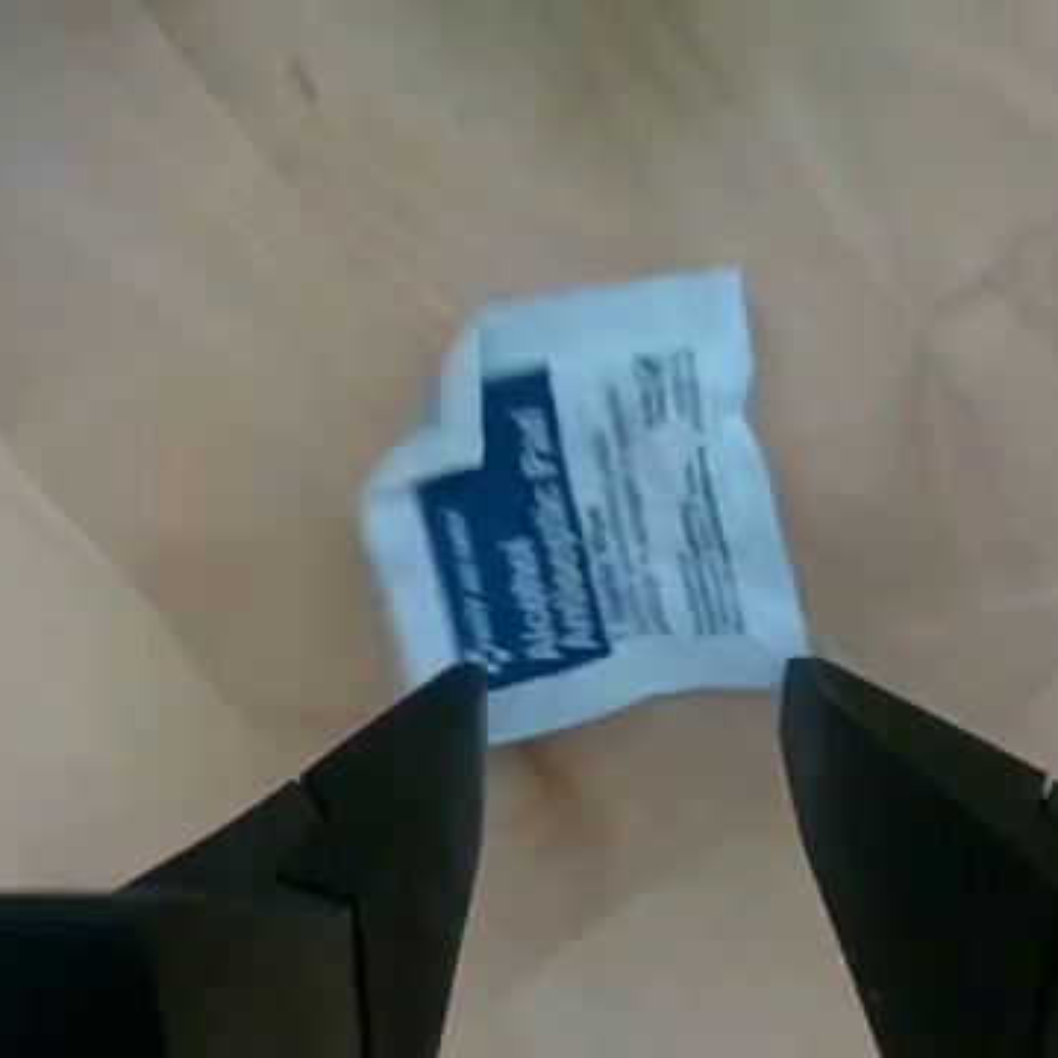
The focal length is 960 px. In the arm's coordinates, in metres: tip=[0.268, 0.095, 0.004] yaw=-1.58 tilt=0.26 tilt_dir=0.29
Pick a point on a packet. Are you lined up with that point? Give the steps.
Packet: pixel (589, 553)
Spot straight below the gripper: (630, 677)
Offset right in the picture: about -0.005 m
Offset up in the picture: about 0.015 m
Picture right, in the arm's axes = (cos(yaw), sin(yaw)) = (cos(-1.58), sin(-1.58)) = (-0.009, -1.000)
Picture up, in the arm's axes = (-sin(yaw), cos(yaw)) = (1.000, -0.009)
Move = offset right * picture right + offset up * picture up = -0.005 * (-0.009, -1.000) + 0.015 * (1.000, -0.009) = (0.015, 0.005) m
Goal = tip + move = (0.268, 0.095) + (0.015, 0.005) = (0.283, 0.100) m
Distance to move = sqrt(0.015^2 + 0.005^2) = 0.016 m
Lined up (within 0.02 m)? 0.016 < 0.02, so yes
